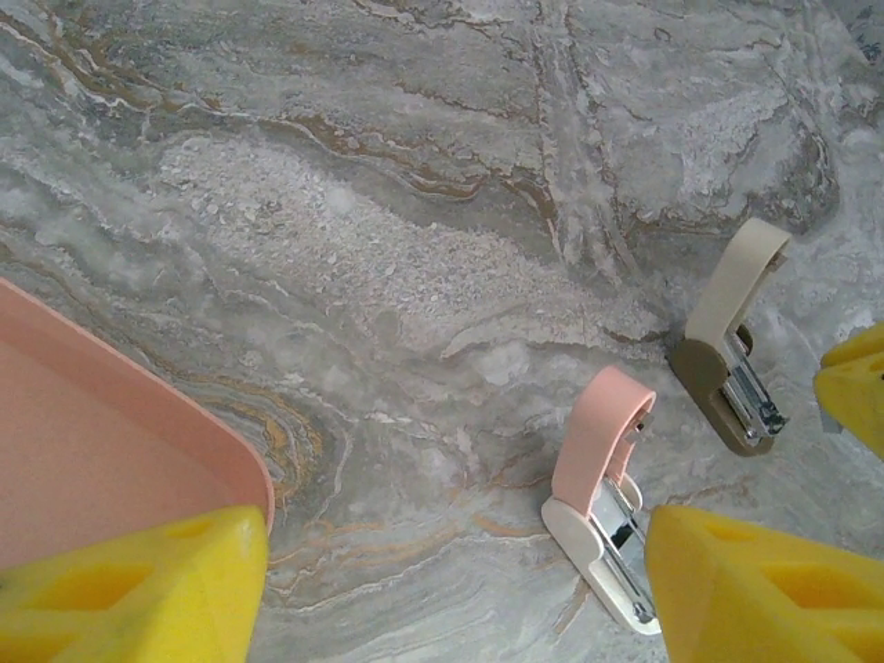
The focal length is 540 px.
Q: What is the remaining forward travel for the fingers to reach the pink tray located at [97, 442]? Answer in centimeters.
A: Depth-wise, along the approach, the pink tray located at [97, 442] lies in front of the fingers by 5.8 centimeters.
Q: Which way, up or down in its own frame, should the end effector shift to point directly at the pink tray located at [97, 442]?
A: In the tool frame, pointing straight at the pink tray located at [97, 442] requires the gripper to move down.
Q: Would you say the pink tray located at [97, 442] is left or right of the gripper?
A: In the photo, the pink tray located at [97, 442] is found to the left of the gripper.
